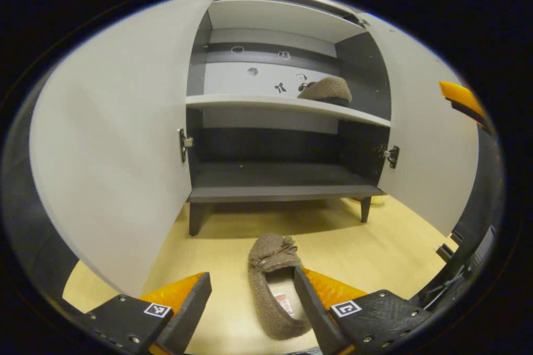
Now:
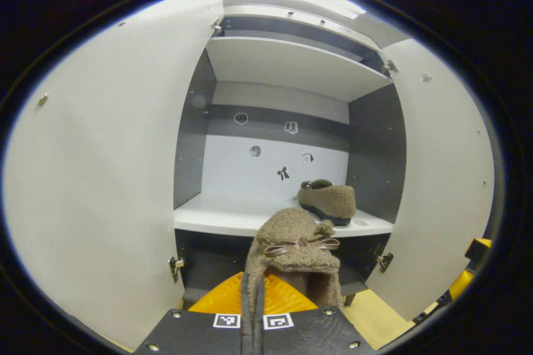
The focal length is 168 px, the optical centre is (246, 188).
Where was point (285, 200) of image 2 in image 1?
hidden
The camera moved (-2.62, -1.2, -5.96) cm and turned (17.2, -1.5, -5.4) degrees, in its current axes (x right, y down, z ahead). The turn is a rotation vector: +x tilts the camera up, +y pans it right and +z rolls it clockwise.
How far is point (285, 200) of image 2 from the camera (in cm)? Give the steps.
Same point in image 1: hidden, so can't triangulate
Depth ≈ 57.0 cm
